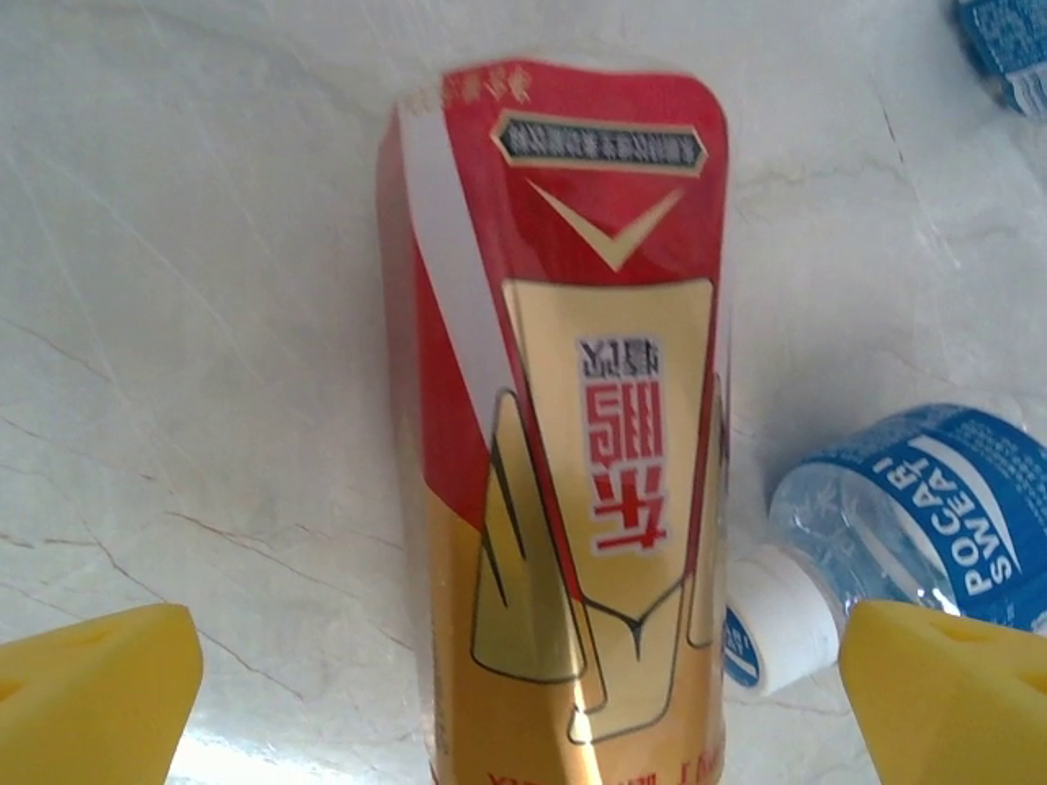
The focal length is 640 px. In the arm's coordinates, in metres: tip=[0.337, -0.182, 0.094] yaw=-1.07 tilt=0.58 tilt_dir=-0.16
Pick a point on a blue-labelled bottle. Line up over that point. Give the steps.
Blue-labelled bottle: at (921, 511)
Where the gripper would land: (476, 597)
Error right in the picture ≈ 0.108 m
Error up in the picture ≈ 0.007 m
Picture right, in the arm's axes = (cos(yaw), sin(yaw)) = (cos(-1.07), sin(-1.07)) = (0.480, -0.877)
Picture up, in the arm's axes = (-sin(yaw), cos(yaw)) = (0.877, 0.480)
Move = error right × picture right + error up × picture up = 0.108 × (0.480, -0.877) + 0.007 × (0.877, 0.480) = (0.058, -0.091) m
New position = tip + move = (0.337, -0.182) + (0.058, -0.091) = (0.395, -0.273) m
Distance to move = √(0.058² + (-0.091)²) = 0.108 m
Already lined up (within 0.02 m)? 0.108 ≥ 0.02, so no
